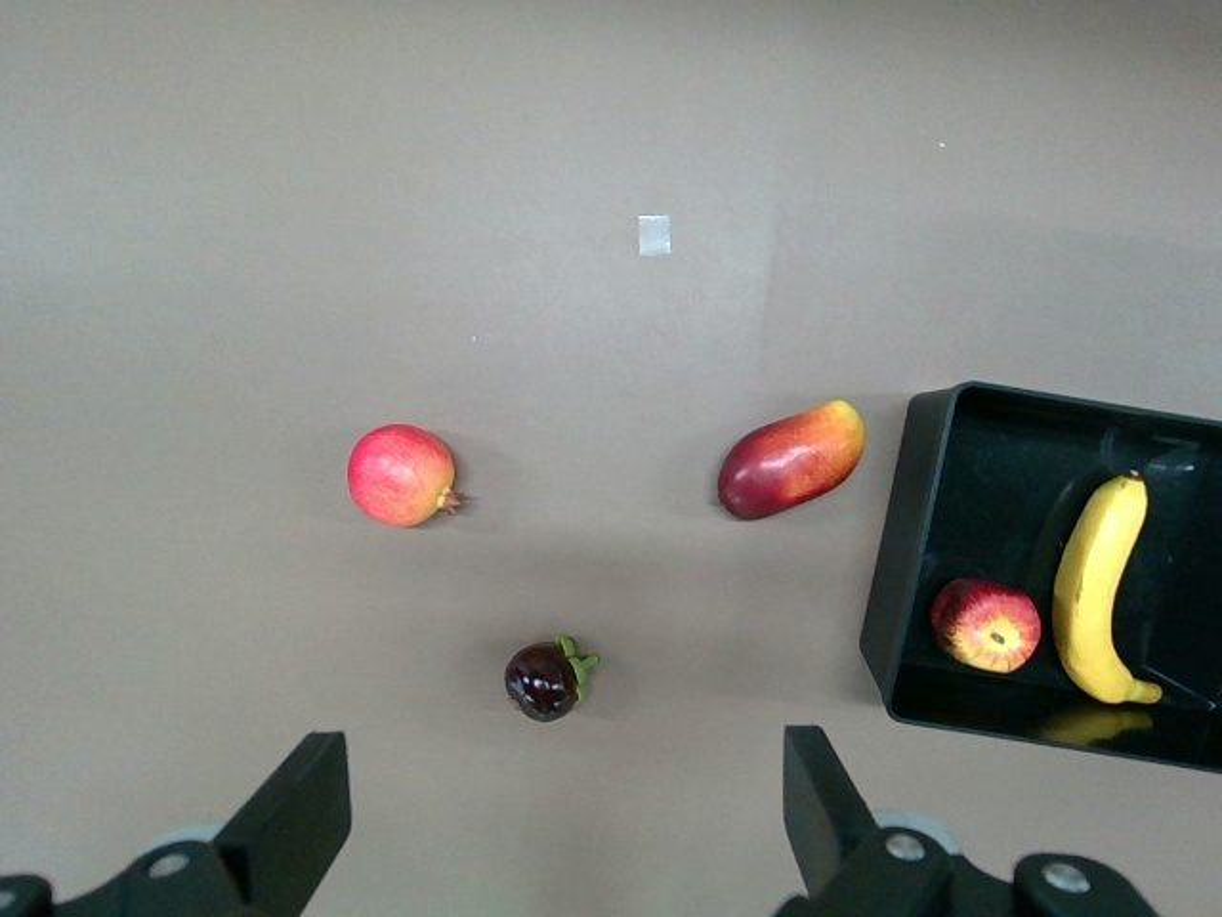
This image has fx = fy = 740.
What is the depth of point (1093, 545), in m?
0.56
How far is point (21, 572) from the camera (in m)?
0.62
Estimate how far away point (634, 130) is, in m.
0.56
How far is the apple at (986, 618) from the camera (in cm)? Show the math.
True size ≈ 6.5 cm
Edge pixels: (971, 665), (998, 584)
Size in pixels = √((998 − 971)² + (665 − 584)²) = 85 px
Depth = focal length × true size ÷ size in pixels = 740 × 6.5 ÷ 85 = 56.6 cm
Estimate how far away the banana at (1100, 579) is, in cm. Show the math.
True size ≈ 16.6 cm
Edge pixels: (1094, 492), (1110, 702)
Size in pixels = √((1110 − 1094)² + (702 − 492)²) = 211 px
Depth = focal length × true size ÷ size in pixels = 740 × 16.6 ÷ 211 = 58.2 cm
